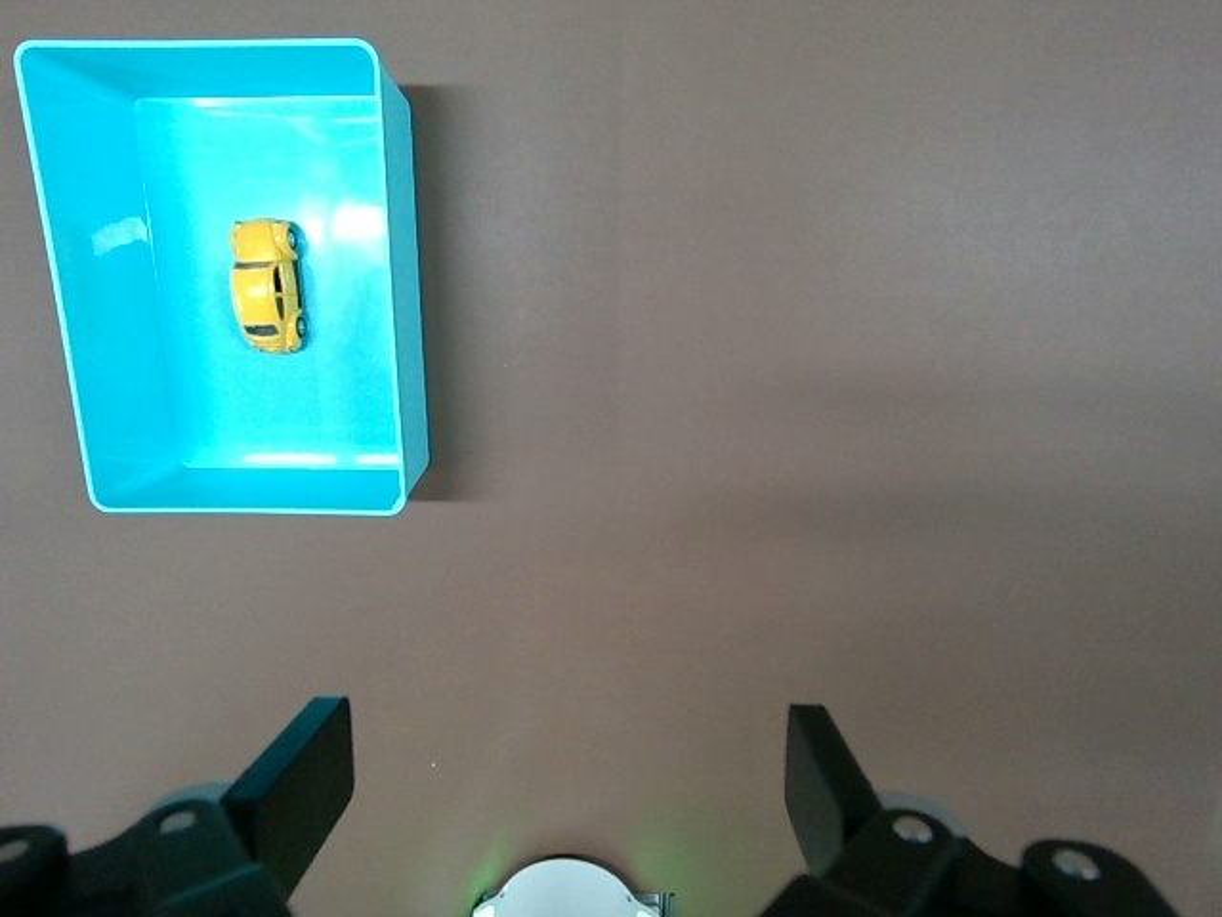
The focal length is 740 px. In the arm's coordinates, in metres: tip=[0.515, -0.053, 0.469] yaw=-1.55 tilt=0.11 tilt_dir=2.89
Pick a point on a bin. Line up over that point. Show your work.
Bin: at (401, 289)
Spot straight below the gripper: (620, 433)
Error right in the picture ≈ -0.157 m
Error up in the picture ≈ 0.120 m
Picture right, in the arm's axes = (cos(yaw), sin(yaw)) = (cos(-1.55), sin(-1.55)) = (0.021, -1.000)
Picture up, in the arm's axes = (-sin(yaw), cos(yaw)) = (1.000, 0.021)
Move = error right * picture right + error up * picture up = -0.157 * (0.021, -1.000) + 0.120 * (1.000, 0.021) = (0.117, 0.160) m
Goal = tip + move = (0.515, -0.053) + (0.117, 0.160) = (0.632, 0.107) m
Distance to move = sqrt(0.117^2 + 0.160^2) = 0.198 m
Lined up before the move (within 0.02 m)? 0.198 >= 0.02, so no
